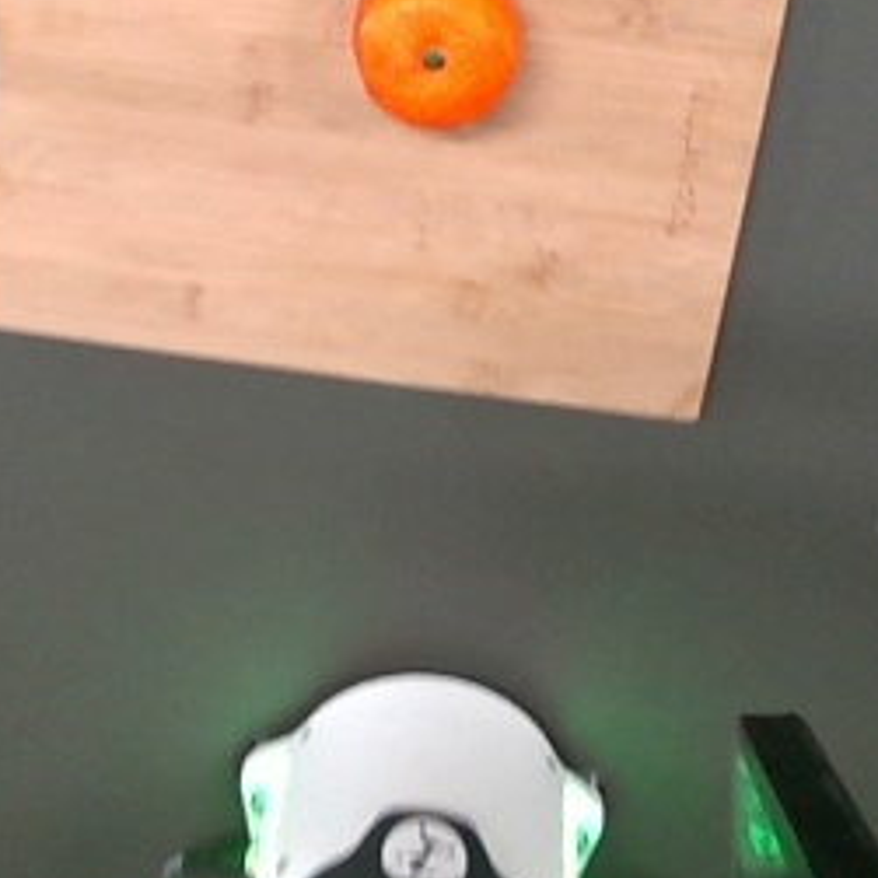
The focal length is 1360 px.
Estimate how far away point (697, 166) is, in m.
0.574
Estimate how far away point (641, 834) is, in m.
0.703
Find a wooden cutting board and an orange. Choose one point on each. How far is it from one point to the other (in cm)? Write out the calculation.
Wooden cutting board: at (197, 190), depth ≈ 58.9 cm
Orange: at (439, 19), depth ≈ 50.5 cm
Difference in the image plane ≈ 11.9 cm
Depth difference = 58.9 - 50.5 = 8.4 cm
Total distance = √(difference in the image plane² + depth difference²) = √(11.9² + 8.4²) = 14.6 cm
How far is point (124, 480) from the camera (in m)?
0.648
